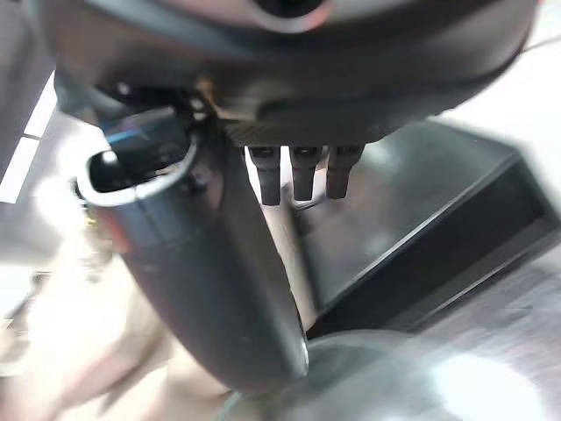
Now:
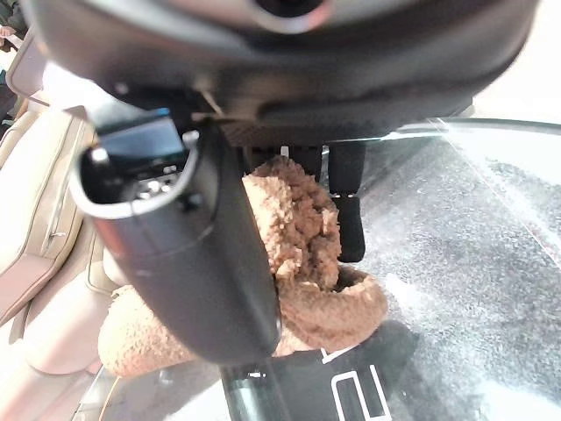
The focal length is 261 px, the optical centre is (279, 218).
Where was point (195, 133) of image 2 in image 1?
moved
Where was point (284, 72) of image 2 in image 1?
on the gripper
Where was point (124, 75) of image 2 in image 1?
on the gripper
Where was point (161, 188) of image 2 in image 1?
moved
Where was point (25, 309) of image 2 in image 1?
[111, 391]
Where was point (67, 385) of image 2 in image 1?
out of view
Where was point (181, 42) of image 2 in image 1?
on the gripper
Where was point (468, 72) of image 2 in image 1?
on the gripper
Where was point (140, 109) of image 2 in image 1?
moved
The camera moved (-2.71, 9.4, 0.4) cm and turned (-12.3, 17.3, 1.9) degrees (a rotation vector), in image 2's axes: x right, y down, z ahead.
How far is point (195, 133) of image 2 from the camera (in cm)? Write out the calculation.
Same point in image 1: it moved, so can't triangulate
Depth by eye ≈ 5.1 cm
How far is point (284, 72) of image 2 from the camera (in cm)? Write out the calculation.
Same point in image 1: it moves with the camera, so can't triangulate
Depth by eye ≈ 4.4 cm
